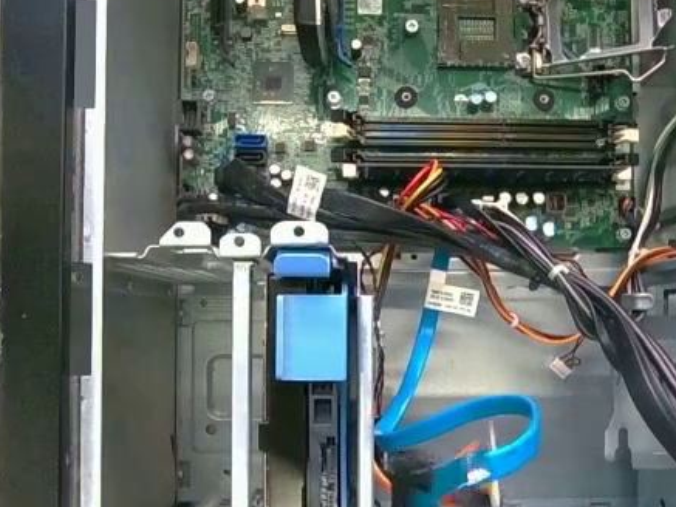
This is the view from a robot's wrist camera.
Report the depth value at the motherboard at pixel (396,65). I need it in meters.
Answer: roughly 0.339 m
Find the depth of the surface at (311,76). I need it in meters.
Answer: roughly 0.339 m
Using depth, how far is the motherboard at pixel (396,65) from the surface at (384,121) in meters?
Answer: roughly 0.036 m
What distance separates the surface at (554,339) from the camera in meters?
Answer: roughly 0.316 m
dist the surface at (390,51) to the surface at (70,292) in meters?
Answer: roughly 0.229 m
